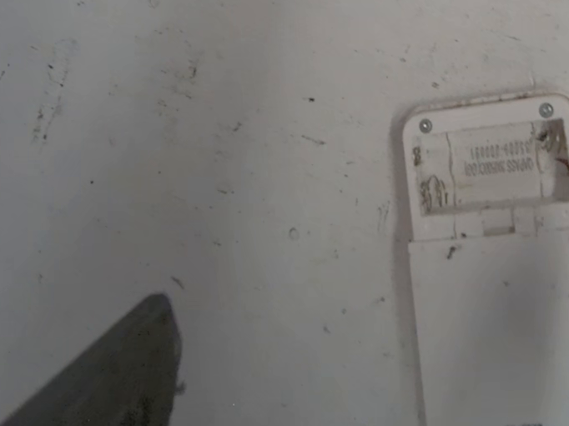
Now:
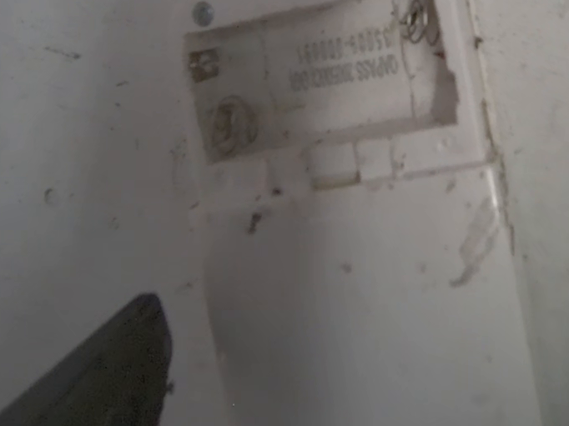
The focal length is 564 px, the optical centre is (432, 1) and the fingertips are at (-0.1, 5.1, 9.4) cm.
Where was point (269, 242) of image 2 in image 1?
[459, 265]
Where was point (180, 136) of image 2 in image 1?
[386, 199]
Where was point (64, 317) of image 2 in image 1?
[293, 317]
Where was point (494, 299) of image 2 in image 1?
out of view
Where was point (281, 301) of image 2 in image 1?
[459, 306]
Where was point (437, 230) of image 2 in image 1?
[562, 263]
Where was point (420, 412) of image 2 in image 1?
[543, 382]
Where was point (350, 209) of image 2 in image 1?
[509, 248]
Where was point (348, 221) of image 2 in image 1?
[507, 255]
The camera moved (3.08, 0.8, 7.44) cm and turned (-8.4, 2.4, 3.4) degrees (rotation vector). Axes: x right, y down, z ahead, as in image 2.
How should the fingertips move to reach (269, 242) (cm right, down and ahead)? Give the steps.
In image 1: (459, 265)
Lens distortion: small
Without the rotation = (459, 265) rotated by (8.4, -2.4, -3.4) degrees = (447, 169)
Parallax in x = 447 - 269 = 178 px
Pixels from centre = 447 - 432 = 15 px
Depth = (focal length * move right - pixels from centre * move ahead) / parallax = (564 * 3.08 - 15 * 7.44) / 178 = (1737.12 - 111.6) / 178 = 1625.52 / 178 = 9.1 cm
Right of the camera: about -2.7 cm
Down from the camera: about 3.7 cm
Offset = (right, down, depth) - fingertips = (-2.7, 3.7, 9.1) - (-0.1, 5.1, 9.4) = (-2.6, -1.4, -0.3) cm
Would the fingertips close on that exact spot? maybe
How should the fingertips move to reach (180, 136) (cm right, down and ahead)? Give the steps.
In image 1: (386, 199)
Lens distortion: small
Without the rotation = (386, 199) rotated by (8.4, -2.4, -3.4) degrees = (373, 114)
Parallax in x = 373 - 180 = 193 px
Pixels from centre = 373 - 432 = -59 px
Depth = (focal length * move right - pixels from centre * move ahead) / parallax = (564 * 3.08 - (-59) * 7.44) / 193 = (1737.12 - (-438.96)) / 193 = 2176.08 / 193 = 11.3 cm
Right of the camera = (x - centre x) * depth / focal length = (180 - 432) * 11.3 / 564 = -5.0 cm
Down from the camera = (y - centre y) * depth / focal length = (136 - 1) * 11.3 / 564 = 2.7 cm
Offset = (right, down, depth) - fingertips = (-5.0, 2.7, 11.3) - (-0.1, 5.1, 9.4) = (-4.9, -2.4, 1.9) cm
Would the fingertips close on that exact spot? no
